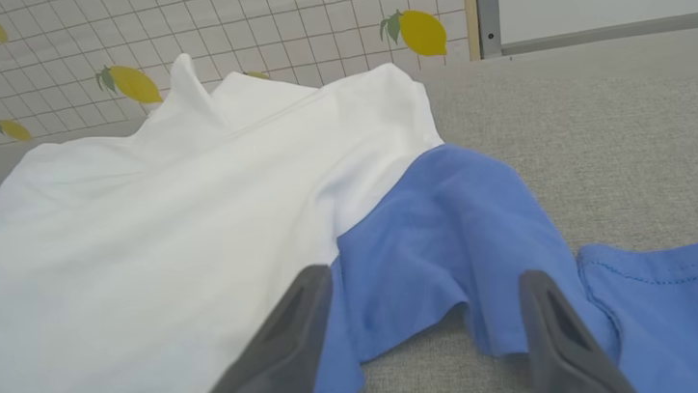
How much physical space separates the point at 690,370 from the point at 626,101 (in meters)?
0.205

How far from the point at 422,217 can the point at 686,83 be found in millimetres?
223

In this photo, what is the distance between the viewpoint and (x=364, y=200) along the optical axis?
0.911ft

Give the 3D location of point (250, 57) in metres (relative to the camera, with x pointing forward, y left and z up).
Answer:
(0.956, 0.181, 0.260)

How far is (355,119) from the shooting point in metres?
0.348

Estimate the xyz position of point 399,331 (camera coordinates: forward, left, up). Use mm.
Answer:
(206, -23, -60)

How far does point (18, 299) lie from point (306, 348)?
270mm

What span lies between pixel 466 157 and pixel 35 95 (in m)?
1.102

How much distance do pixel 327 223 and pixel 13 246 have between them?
0.199 m

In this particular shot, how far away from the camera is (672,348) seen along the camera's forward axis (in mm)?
165

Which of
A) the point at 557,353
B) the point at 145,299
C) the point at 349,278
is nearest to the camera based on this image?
the point at 557,353

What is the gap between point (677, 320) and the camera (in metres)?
0.175

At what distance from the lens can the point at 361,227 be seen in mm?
256

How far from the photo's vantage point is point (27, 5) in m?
0.948

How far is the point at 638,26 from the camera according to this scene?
93.3 centimetres

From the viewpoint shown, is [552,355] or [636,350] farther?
[636,350]

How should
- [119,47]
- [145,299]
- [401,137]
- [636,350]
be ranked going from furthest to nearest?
[119,47] > [401,137] > [145,299] > [636,350]

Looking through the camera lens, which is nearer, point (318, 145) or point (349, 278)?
point (349, 278)

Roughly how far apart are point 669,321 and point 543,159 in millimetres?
126

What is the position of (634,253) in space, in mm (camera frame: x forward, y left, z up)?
(204, -132, -26)

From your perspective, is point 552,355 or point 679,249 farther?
point 679,249

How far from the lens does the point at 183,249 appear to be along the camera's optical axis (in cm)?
28.9

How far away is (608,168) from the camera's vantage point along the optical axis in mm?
258
